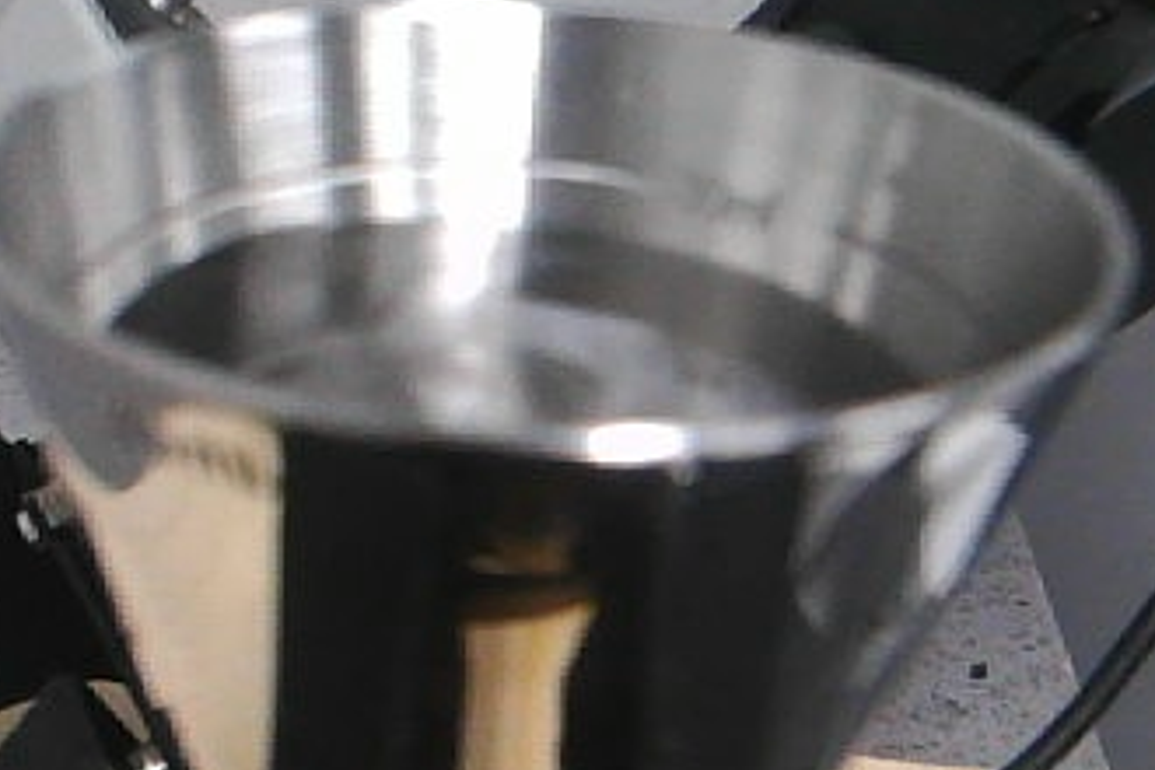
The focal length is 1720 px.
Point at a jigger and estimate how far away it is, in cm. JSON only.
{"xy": [540, 390], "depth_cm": 10.2}
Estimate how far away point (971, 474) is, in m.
0.06
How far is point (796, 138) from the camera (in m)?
0.10
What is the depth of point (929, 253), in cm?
9.3
